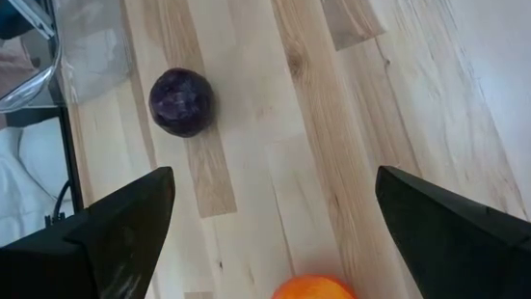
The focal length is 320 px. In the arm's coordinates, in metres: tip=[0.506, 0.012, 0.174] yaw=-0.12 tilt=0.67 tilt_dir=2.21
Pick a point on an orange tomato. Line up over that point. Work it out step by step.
Orange tomato: pixel (305, 286)
Spot straight below the gripper: (358, 171)
Offset right in the image ≈ -0.034 m
Offset up in the image ≈ -0.085 m
Image right, in the arm's axes = (cos(yaw), sin(yaw)) = (cos(-0.12), sin(-0.12)) = (0.993, -0.120)
Image up, in the arm's axes = (-sin(yaw), cos(yaw)) = (0.120, 0.993)
Move = offset right × image right + offset up × image up = -0.034 × (0.993, -0.120) + (-0.085) × (0.120, 0.993) = (-0.044, -0.080) m
Target = tip + move = (0.506, 0.012) + (-0.044, -0.080) = (0.462, -0.068) m
Length of the move = √((-0.044)² + (-0.080)²) = 0.091 m
Lined up already (within 0.02 m)? 0.091 ≥ 0.02, so no
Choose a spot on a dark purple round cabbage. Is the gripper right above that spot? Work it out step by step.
Dark purple round cabbage: pixel (181, 97)
Spot straight below the gripper: (358, 171)
Offset right in the image ≈ -0.139 m
Offset up in the image ≈ 0.063 m
Image right, in the arm's axes = (cos(yaw), sin(yaw)) = (cos(-0.12), sin(-0.12)) = (0.993, -0.120)
Image up, in the arm's axes = (-sin(yaw), cos(yaw)) = (0.120, 0.993)
Move = offset right × image right + offset up × image up = -0.139 × (0.993, -0.120) + 0.063 × (0.120, 0.993) = (-0.130, 0.079) m
Target = tip + move = (0.506, 0.012) + (-0.130, 0.079) = (0.376, 0.091) m
Length of the move = √((-0.130)² + 0.079²) = 0.152 m
Lined up (within 0.02 m)? 0.152 ≥ 0.02, so no
